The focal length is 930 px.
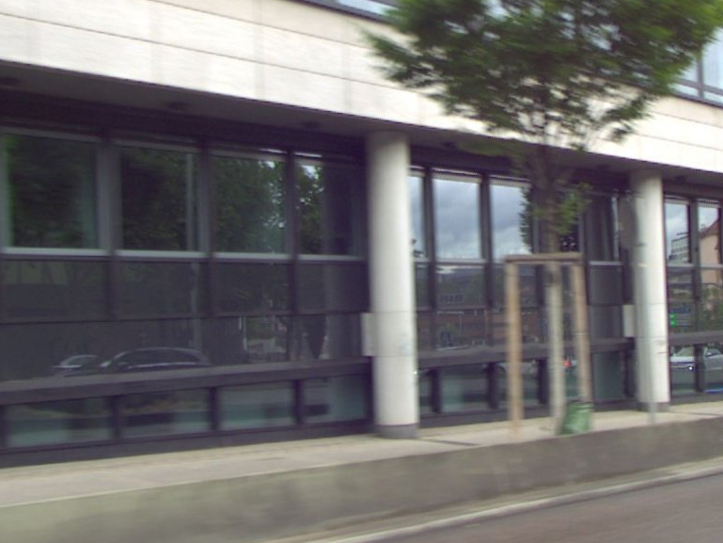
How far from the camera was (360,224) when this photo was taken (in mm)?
15373

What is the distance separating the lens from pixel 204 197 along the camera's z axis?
53.3ft

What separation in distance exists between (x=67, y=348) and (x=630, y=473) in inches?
283

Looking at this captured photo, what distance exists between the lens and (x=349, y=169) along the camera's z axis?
1563 cm

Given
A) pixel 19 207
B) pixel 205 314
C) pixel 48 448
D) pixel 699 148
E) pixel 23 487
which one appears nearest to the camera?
pixel 23 487

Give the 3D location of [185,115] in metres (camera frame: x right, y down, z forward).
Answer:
(-2.45, -2.08, 13.23)

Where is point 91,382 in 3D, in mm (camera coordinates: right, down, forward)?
(-3428, 1364, 11960)

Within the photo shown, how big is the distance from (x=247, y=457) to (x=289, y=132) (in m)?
4.94

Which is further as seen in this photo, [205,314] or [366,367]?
[366,367]

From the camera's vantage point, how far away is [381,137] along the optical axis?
14.7 metres

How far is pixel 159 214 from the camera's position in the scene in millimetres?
17486

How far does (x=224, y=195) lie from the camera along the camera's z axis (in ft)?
52.3

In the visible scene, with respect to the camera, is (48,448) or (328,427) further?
(328,427)

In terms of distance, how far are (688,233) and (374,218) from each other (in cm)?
1090

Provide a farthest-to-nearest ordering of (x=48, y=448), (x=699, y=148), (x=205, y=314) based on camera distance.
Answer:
(x=699, y=148) → (x=205, y=314) → (x=48, y=448)

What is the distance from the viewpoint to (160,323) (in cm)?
1292

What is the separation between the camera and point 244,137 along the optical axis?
544 inches

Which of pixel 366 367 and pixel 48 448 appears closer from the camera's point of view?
pixel 48 448

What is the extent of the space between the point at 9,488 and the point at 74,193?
4715 mm

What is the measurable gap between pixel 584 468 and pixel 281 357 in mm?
6543

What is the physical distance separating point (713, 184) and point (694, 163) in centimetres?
326

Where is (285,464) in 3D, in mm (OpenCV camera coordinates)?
(-910, 2241, 11185)

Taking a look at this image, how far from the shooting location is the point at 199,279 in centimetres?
1333
